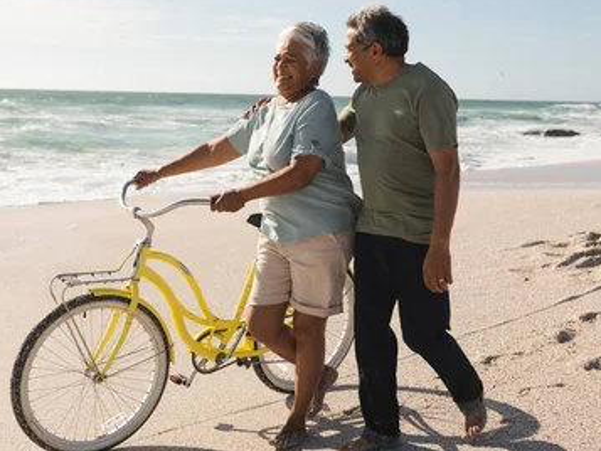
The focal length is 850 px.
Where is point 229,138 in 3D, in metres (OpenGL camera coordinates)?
(-0.31, 0.38, -3.71)

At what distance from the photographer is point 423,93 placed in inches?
127

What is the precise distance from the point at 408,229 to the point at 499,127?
124 feet

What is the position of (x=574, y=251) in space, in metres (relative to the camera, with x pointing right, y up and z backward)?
(2.19, -0.21, -6.91)

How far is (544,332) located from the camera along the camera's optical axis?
5095 millimetres

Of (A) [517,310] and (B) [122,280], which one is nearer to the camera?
(B) [122,280]

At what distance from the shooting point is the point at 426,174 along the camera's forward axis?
3405 mm

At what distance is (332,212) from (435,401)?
1.28 m

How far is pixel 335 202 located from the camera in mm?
3536

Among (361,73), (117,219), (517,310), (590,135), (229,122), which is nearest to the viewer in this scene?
(361,73)

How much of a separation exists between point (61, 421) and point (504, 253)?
4410 mm

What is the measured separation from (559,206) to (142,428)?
6583 mm

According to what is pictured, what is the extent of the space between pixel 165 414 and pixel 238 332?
0.58 metres

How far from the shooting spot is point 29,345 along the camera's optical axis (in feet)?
10.9

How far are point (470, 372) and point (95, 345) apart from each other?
1.73m

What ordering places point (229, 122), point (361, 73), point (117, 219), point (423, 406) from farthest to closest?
point (229, 122) → point (117, 219) → point (423, 406) → point (361, 73)

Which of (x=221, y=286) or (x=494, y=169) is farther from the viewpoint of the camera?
(x=494, y=169)

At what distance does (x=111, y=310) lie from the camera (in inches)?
142

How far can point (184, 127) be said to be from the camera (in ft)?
112

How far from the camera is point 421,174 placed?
3402 millimetres

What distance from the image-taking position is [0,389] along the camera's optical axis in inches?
170

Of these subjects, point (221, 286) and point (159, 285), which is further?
point (221, 286)

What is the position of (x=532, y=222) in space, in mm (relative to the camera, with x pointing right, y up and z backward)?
(2253, 25, -8380)
